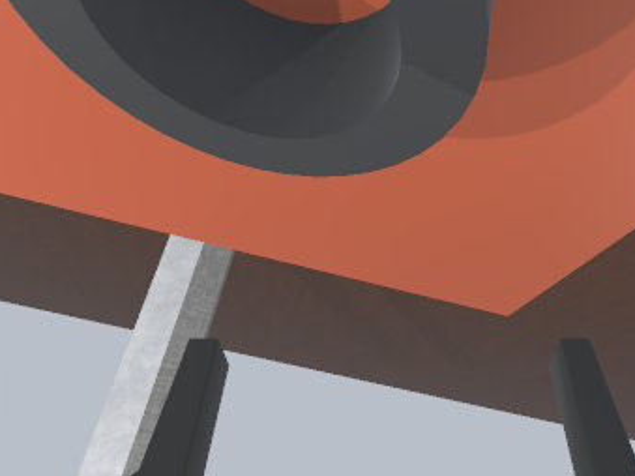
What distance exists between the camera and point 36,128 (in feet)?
0.958

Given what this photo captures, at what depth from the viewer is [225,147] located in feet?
0.574

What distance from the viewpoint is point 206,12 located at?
0.174m

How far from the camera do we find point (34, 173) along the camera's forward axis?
1.116 ft

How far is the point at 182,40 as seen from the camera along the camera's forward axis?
166mm

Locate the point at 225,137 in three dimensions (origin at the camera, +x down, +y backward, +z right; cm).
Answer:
(-3.0, -17.0, -2.7)

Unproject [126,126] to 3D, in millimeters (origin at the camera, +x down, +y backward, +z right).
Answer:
(-52, -270, -89)

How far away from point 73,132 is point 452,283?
9.15 inches

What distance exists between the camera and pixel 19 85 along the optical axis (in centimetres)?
26.1

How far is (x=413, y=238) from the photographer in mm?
303

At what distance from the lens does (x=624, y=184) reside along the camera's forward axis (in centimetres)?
21.5

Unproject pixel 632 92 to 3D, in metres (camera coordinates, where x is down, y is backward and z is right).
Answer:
(-0.050, -0.173, 0.107)

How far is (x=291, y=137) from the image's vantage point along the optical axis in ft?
0.533
